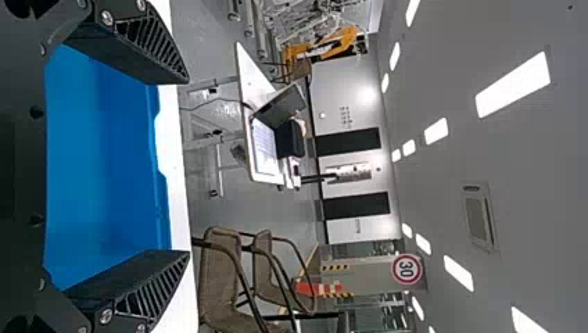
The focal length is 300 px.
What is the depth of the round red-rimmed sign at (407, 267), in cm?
468.4
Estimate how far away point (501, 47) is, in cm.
299.3
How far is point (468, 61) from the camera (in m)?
3.760
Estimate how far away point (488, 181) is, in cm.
363.8
